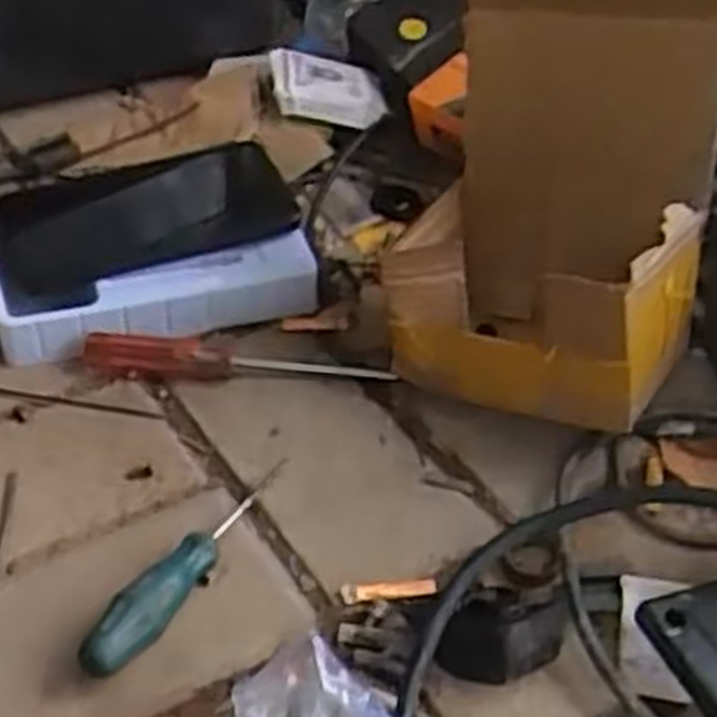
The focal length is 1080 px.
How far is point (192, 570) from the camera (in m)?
0.466
